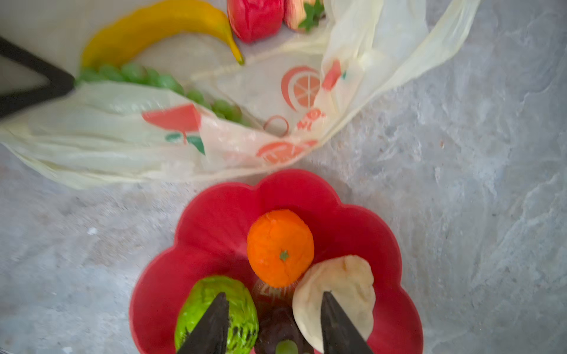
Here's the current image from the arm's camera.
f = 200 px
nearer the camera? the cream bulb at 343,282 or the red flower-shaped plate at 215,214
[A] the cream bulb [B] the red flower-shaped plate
[A]
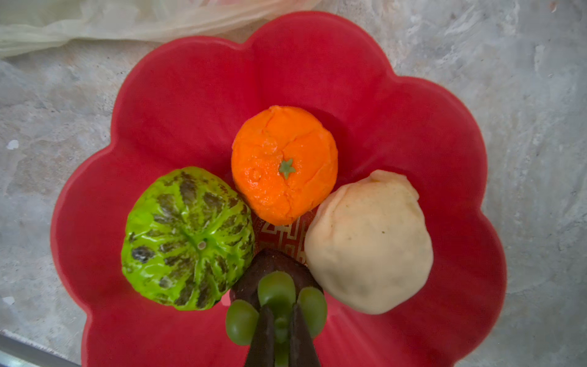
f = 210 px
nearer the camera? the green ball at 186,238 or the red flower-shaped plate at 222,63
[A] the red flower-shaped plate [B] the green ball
[B]
